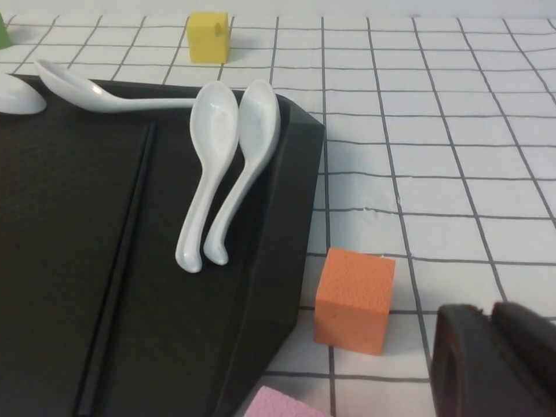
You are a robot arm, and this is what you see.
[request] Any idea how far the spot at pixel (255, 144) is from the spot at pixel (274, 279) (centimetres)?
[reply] 13.6
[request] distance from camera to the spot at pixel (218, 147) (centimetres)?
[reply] 37.3
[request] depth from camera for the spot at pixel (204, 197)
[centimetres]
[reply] 33.3
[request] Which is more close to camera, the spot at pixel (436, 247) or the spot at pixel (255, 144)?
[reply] spot at pixel (436, 247)
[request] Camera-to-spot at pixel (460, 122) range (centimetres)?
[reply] 41.9
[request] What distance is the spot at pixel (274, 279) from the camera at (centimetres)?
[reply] 26.7
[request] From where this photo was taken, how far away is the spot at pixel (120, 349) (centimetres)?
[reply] 26.4
